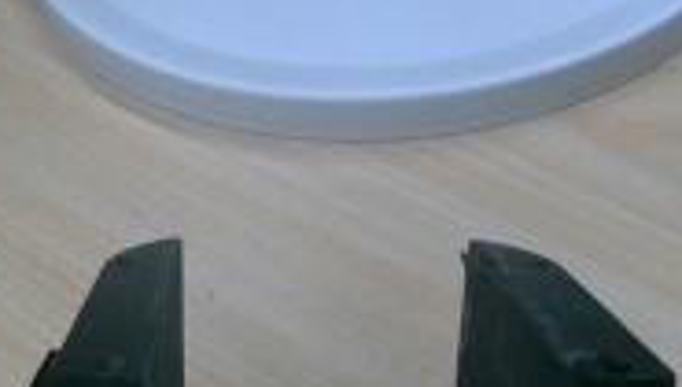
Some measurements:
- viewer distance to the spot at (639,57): 7 in
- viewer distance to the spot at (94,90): 8 in
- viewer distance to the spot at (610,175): 7 in
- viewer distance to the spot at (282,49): 7 in
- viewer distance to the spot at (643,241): 6 in
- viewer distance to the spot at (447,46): 7 in
